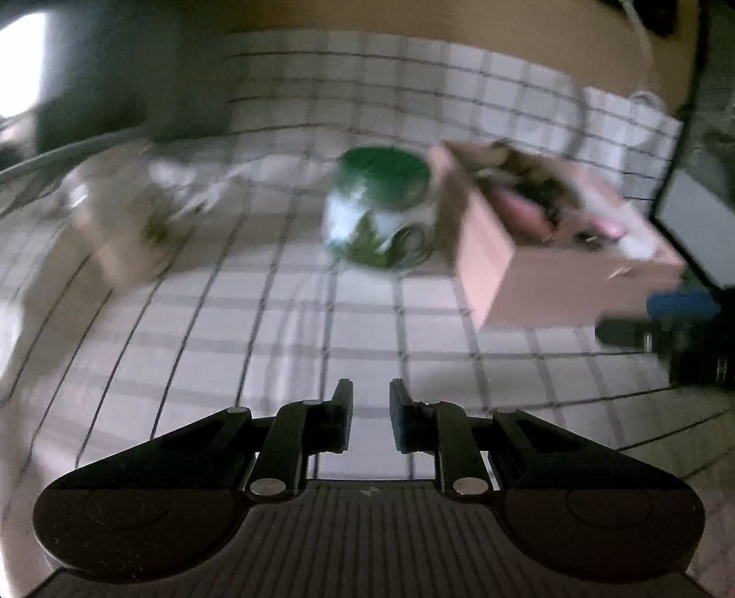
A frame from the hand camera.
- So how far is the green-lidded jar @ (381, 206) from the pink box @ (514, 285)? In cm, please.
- ~9.3 cm
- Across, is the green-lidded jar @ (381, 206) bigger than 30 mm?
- Yes
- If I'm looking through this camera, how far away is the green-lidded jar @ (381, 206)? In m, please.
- ~0.199 m
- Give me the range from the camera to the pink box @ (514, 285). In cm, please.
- ~19.4 cm
